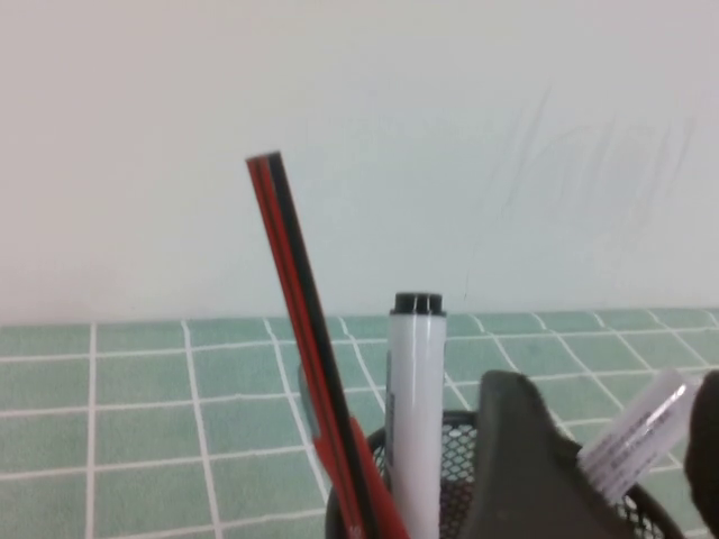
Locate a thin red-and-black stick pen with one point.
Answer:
(296, 302)

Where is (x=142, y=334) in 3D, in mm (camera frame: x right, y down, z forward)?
(-127, 34, 411)

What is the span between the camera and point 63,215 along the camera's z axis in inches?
15.24

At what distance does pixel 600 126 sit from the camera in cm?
44.7

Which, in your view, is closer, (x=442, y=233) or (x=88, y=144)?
(x=88, y=144)

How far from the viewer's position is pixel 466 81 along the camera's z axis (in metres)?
0.407

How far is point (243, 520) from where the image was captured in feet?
0.983

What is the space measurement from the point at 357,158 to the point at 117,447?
8.32 inches

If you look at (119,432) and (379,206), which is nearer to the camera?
(119,432)

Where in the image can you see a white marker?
(416, 405)

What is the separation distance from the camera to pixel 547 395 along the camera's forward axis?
16.80 inches

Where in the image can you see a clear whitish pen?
(635, 432)

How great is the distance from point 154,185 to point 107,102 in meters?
0.052

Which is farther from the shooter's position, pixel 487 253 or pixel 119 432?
pixel 487 253

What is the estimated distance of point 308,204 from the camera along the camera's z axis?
423 mm

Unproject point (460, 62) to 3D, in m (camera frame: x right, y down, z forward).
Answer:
(0.063, -0.127, 0.400)

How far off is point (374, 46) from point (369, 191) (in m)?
0.088

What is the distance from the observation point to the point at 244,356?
40.9 cm

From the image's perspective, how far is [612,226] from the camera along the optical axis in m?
0.494

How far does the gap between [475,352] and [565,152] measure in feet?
0.476
